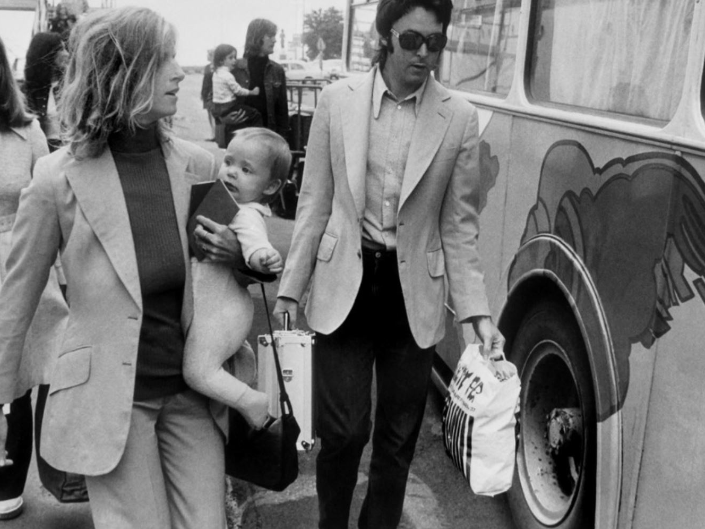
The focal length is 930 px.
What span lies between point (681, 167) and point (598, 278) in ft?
1.80

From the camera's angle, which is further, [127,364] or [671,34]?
[671,34]

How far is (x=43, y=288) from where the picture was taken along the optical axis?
7.49ft

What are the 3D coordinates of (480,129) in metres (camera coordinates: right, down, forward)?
(0.56, -0.59, 4.07)

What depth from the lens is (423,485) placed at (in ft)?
13.4

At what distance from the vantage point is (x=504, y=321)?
373 cm

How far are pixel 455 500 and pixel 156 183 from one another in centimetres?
224

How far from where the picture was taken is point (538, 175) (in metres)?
3.38

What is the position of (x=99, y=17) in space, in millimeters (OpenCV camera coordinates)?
(-593, -577, 2166)

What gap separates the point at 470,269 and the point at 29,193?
4.50 feet

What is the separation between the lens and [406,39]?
9.20 ft

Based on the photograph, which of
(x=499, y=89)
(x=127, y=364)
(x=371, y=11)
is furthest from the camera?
(x=371, y=11)

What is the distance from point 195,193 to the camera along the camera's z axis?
7.50ft

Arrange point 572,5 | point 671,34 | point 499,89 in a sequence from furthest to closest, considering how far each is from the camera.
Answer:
point 499,89
point 572,5
point 671,34

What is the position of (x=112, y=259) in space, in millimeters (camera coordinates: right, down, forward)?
(-554, -10, 2148)

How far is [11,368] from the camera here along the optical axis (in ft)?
7.48

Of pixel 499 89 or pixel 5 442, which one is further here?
pixel 499 89

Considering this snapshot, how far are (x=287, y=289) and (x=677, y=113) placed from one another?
1.28m

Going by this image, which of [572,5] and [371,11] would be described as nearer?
[572,5]

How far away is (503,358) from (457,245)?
1.26 feet

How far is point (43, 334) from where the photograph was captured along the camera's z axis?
3.03 m

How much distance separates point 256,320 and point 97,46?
4217 mm

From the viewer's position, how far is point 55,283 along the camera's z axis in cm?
302
